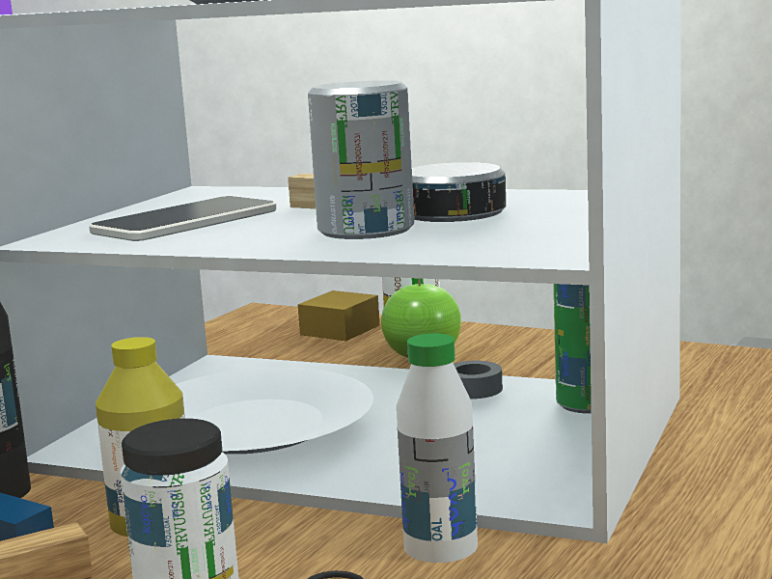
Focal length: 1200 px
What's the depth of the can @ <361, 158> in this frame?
Close to 86.6 centimetres.
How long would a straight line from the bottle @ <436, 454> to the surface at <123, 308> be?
Roughly 43.7 centimetres in a straight line.
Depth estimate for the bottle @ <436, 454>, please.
Roughly 75.8 centimetres.
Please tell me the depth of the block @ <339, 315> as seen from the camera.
Its depth is about 128.0 centimetres.
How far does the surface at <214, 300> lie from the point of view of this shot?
Looks like 332.1 centimetres.
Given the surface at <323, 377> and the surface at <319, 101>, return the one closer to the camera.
That's the surface at <319, 101>.
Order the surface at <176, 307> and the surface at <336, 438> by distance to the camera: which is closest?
The surface at <336, 438> is closest.
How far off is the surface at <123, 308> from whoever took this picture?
That's 109.0 centimetres.
